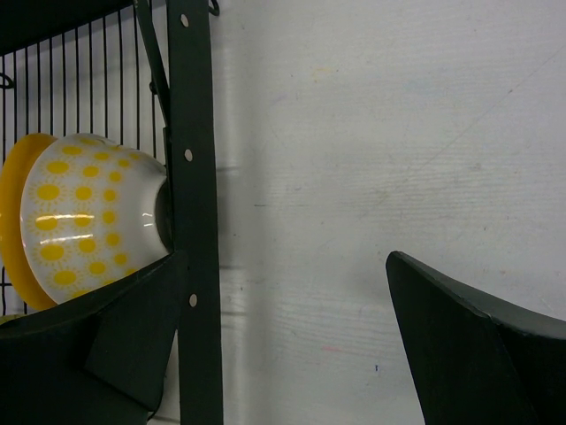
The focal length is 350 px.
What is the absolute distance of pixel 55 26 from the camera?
336 millimetres

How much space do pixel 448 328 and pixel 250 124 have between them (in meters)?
0.221

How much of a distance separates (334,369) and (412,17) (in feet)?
0.807

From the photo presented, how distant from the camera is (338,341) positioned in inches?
9.51

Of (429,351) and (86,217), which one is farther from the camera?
(86,217)

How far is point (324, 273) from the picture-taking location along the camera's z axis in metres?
0.247

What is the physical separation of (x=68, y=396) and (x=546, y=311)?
23.2 centimetres

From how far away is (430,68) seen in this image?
22.6cm

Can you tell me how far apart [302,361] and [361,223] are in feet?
0.356

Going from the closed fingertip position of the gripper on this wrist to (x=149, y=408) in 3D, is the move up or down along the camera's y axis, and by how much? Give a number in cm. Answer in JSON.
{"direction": "down", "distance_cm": 4.2}

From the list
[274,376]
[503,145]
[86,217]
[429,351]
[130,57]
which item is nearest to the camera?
[429,351]

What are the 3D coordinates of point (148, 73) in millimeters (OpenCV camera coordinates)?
(-128, -130, 310)

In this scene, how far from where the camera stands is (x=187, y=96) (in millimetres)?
226

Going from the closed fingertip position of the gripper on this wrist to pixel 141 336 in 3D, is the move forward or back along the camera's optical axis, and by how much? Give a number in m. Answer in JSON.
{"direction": "back", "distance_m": 0.047}

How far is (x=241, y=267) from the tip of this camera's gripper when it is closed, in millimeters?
129

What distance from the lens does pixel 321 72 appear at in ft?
0.831

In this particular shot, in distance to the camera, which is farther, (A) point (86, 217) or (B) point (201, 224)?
(B) point (201, 224)

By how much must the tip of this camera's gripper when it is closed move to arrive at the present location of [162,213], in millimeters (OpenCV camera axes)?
(-74, -20, 55)

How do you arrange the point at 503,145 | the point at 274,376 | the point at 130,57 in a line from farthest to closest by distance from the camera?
the point at 130,57
the point at 274,376
the point at 503,145

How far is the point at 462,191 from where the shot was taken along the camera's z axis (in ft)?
0.709

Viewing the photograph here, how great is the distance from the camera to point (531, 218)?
20.2 cm

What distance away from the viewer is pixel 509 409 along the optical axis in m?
0.070

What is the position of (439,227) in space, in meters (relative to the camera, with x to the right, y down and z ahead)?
(0.095, 0.006, 0.221)

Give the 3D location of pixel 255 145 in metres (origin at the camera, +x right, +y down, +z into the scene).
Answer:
(-0.027, -0.056, 0.271)

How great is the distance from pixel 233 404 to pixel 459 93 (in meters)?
0.276

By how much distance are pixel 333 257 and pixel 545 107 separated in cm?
15.7

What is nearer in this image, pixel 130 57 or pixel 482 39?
pixel 482 39
